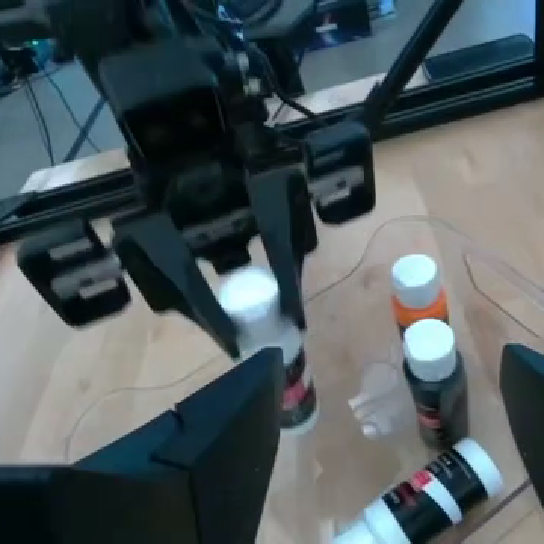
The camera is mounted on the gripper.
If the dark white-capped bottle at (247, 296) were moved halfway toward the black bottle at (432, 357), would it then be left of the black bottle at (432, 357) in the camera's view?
yes
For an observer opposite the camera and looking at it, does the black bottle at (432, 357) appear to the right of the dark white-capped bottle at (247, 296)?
no
